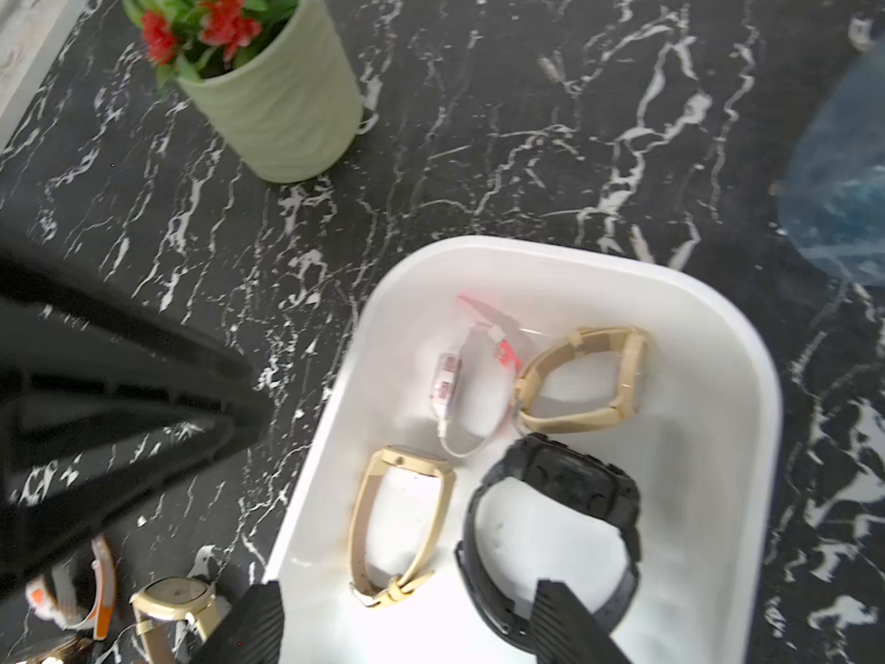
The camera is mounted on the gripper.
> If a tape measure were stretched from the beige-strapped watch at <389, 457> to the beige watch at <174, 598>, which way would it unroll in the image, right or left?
left
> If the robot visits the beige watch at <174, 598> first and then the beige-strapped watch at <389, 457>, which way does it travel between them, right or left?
right
